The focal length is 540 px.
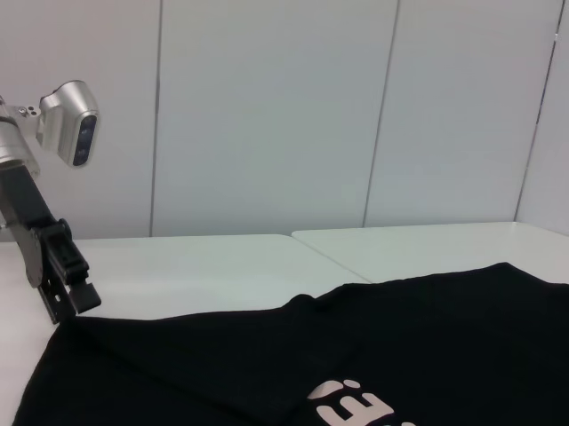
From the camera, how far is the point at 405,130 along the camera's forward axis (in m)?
1.001

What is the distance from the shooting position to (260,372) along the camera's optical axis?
1.466ft

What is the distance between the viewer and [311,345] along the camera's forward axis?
1.644 ft

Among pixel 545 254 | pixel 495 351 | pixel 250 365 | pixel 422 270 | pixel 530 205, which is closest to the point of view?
pixel 250 365

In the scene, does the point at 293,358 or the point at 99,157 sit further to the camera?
the point at 99,157

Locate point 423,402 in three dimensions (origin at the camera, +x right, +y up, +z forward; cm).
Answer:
(10.6, -14.9, 43.0)

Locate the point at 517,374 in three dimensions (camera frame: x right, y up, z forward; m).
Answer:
(0.208, -0.146, 0.497)

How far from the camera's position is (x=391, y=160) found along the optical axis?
1009 mm

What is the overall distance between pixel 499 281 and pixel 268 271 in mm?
326

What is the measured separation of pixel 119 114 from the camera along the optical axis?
0.796 meters

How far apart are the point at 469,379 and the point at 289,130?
1.784 ft

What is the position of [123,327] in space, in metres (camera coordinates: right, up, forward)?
(-0.148, -0.101, 0.482)

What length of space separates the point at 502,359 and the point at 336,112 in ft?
1.756

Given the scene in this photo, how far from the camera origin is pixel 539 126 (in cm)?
111.7

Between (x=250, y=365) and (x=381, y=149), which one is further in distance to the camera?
(x=381, y=149)

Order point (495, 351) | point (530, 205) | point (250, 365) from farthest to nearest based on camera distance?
point (530, 205)
point (495, 351)
point (250, 365)

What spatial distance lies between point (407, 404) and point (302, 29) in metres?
0.633

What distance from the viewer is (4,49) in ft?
2.350

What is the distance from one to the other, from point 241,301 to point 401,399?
0.229 m

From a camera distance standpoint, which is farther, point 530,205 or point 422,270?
point 530,205

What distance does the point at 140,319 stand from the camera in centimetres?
50.7

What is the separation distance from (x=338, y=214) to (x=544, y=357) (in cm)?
50.8

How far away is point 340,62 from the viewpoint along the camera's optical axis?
2.986 ft
